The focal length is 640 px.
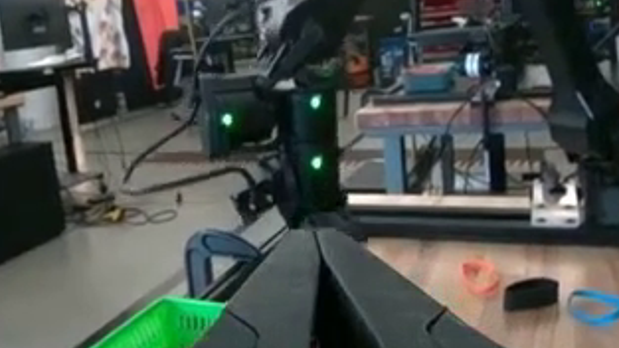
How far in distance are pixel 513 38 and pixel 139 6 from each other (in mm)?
3832

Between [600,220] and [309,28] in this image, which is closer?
[309,28]

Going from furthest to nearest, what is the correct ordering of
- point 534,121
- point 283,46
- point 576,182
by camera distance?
point 534,121 > point 576,182 > point 283,46

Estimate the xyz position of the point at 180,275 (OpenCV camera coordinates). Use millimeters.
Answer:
(-624, 490, 3075)

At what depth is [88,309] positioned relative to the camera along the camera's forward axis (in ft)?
9.05

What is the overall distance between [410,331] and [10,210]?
376.2cm

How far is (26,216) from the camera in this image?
3.55 metres

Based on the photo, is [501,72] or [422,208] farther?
[501,72]

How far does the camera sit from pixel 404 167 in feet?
6.34

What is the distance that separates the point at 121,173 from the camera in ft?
16.08

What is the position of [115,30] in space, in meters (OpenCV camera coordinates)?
(-1.578, -1.165, 5.066)

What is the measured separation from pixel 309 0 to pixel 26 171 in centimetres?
338.2

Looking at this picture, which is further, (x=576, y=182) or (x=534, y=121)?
(x=534, y=121)

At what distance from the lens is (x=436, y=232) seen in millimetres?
789

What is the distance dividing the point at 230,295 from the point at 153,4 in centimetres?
472.8

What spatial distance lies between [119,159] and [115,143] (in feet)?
1.04

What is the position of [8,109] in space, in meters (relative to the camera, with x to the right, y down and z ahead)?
(-1.830, -0.390, 3.754)

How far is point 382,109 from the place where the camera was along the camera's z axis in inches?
74.91

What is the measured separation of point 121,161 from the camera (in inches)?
201.77

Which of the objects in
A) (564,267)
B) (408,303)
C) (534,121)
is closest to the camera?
(408,303)

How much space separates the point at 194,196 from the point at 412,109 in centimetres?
276.3

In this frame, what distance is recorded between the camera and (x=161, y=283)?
2983 millimetres

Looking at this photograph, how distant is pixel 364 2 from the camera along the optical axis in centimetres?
59.2
